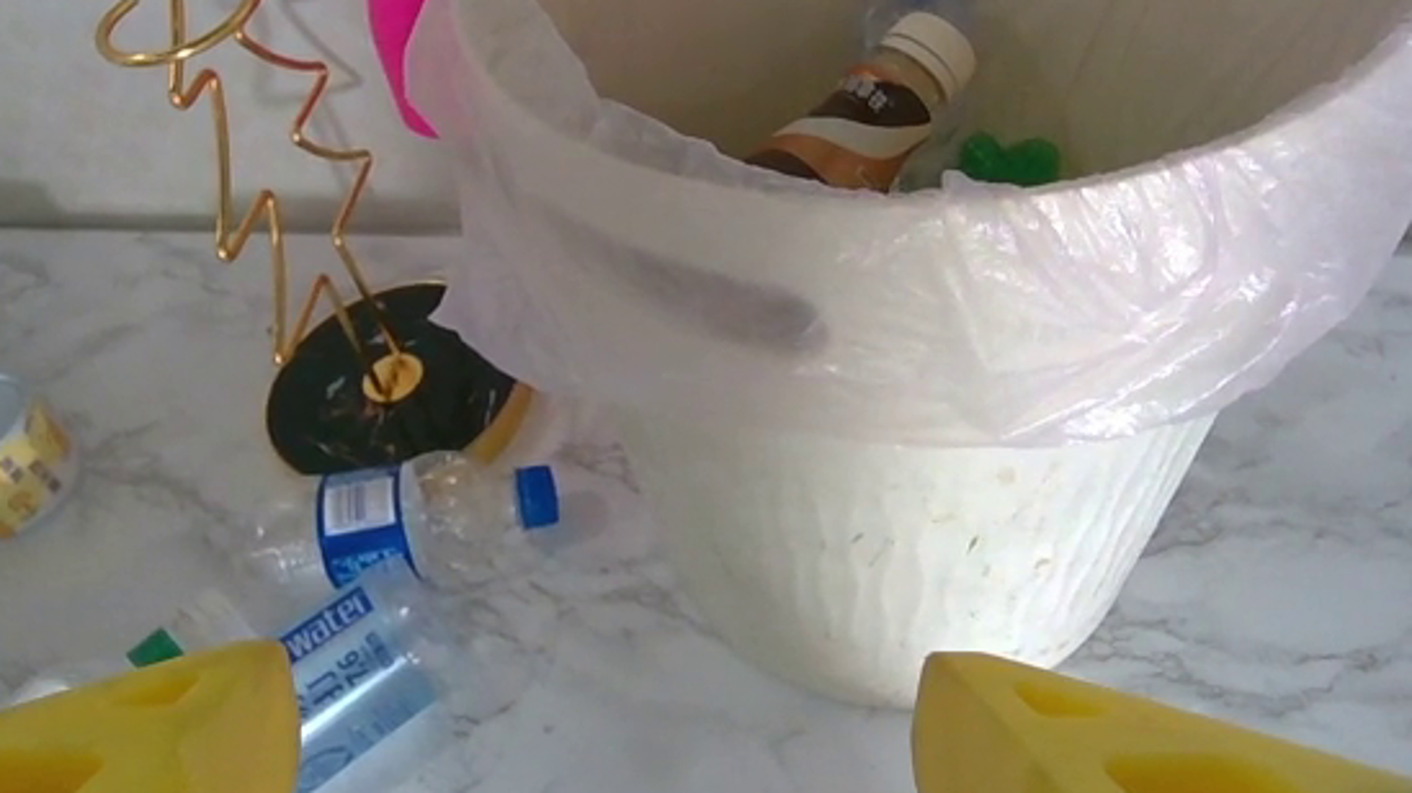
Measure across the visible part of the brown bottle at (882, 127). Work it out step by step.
Real size ~ 3.4 cm
Endpoints: (842, 83), (908, 155)
Size in pixels = sqrt((908 - 842)**2 + (155 - 83)**2) = 98 px
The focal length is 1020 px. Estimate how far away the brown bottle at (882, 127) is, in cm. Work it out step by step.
Depth = focal length * real size / size in pixels = 1020 * 3.4 / 98 = 35.4 cm
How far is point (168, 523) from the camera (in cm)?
56.4
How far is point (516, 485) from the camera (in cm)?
50.1
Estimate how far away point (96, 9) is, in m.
0.639
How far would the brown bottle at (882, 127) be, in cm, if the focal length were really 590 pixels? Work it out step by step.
Depth = focal length * real size / size in pixels = 590 * 3.4 / 98 = 20.5 cm
